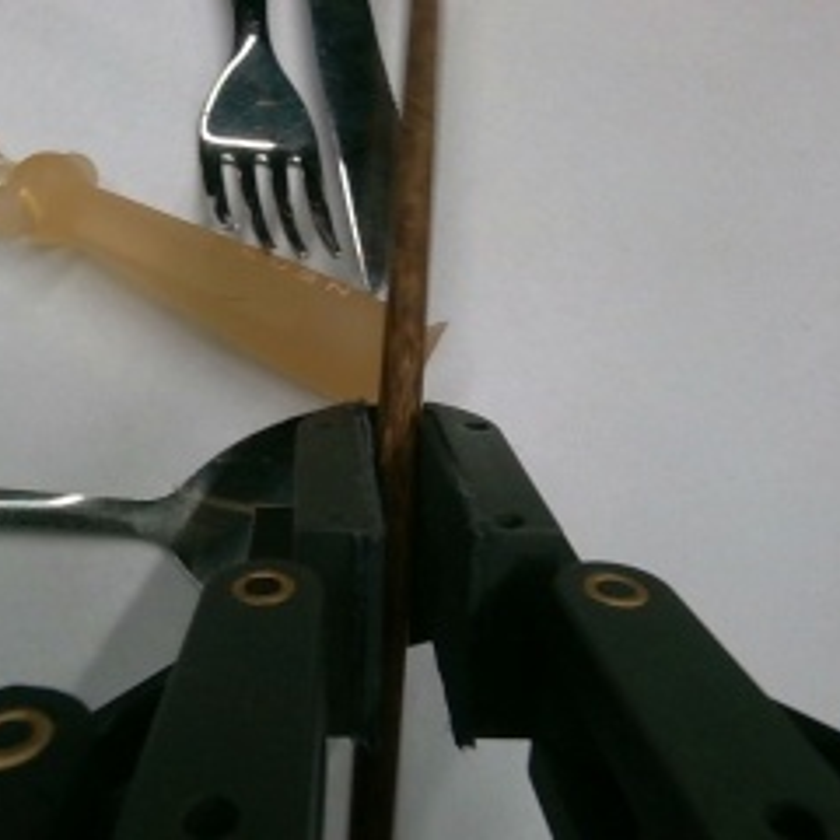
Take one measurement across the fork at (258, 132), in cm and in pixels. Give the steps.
True span ≈ 2.3 cm
Edges: (199, 143), (309, 123)
Span in pixels = sqrt((309 - 199)^2 + (143 - 123)^2) = 112 px
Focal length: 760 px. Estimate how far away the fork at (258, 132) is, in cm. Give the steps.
Depth = focal length * true span / span in pixels = 760 * 2.3 / 112 = 15.6 cm
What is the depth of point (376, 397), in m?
0.11
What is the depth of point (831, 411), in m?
0.15
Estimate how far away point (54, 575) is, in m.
0.11
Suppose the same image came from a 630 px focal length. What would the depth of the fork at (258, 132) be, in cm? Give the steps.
Depth = focal length * true span / span in pixels = 630 * 2.3 / 112 = 12.9 cm
